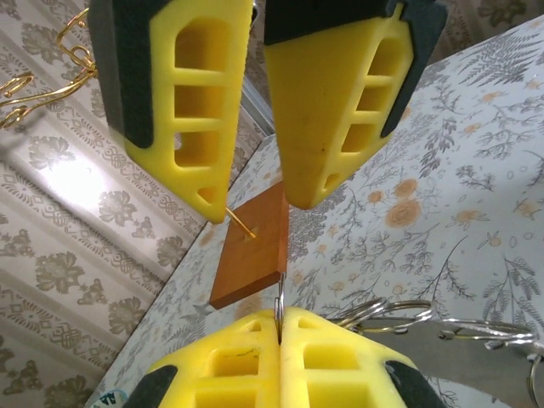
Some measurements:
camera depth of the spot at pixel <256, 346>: 7 cm
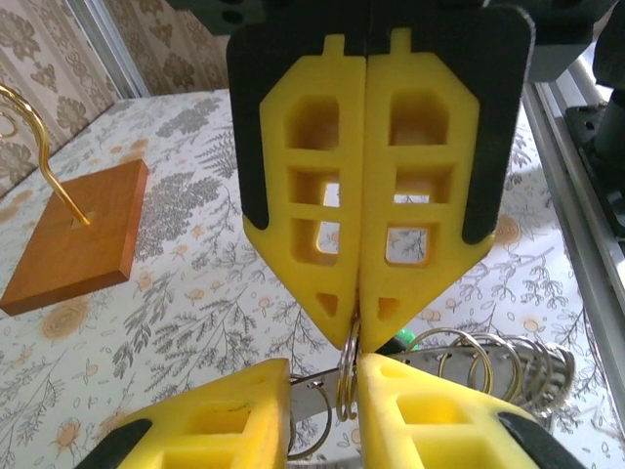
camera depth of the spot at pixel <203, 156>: 52 cm
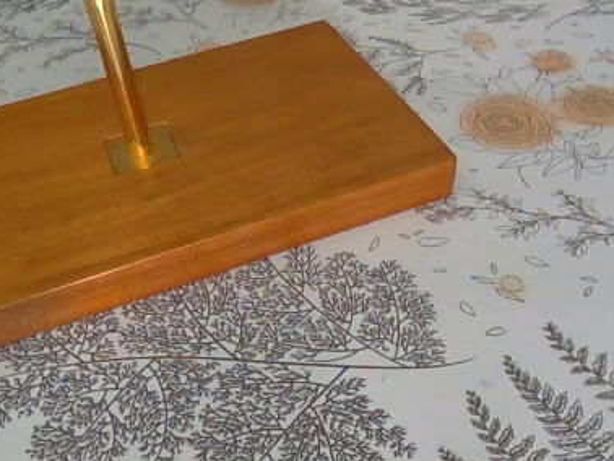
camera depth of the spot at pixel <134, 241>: 22 cm
